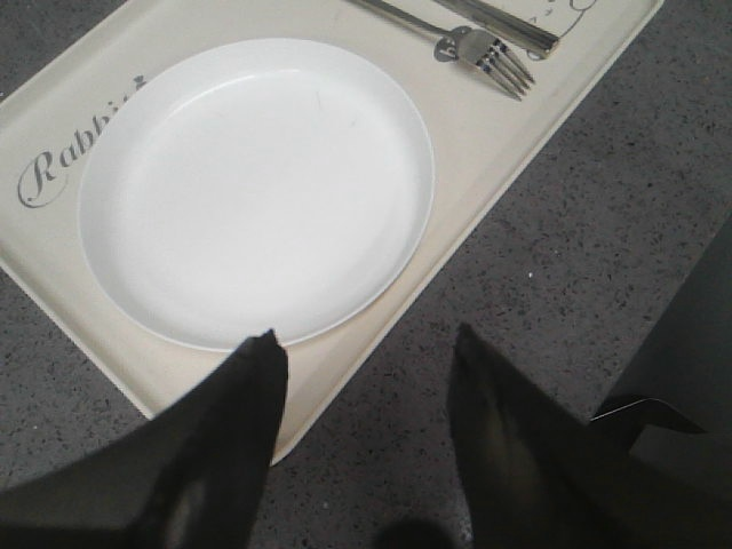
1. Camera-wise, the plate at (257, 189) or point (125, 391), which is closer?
Point (125, 391), by the look of it.
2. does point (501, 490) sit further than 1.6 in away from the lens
yes
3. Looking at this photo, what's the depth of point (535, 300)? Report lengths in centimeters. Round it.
27 cm.
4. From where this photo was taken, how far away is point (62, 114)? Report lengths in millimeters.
Roughly 341 mm.
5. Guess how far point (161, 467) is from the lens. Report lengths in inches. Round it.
Depth: 3 in.
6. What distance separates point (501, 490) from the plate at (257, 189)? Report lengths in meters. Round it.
It's about 0.24 m.
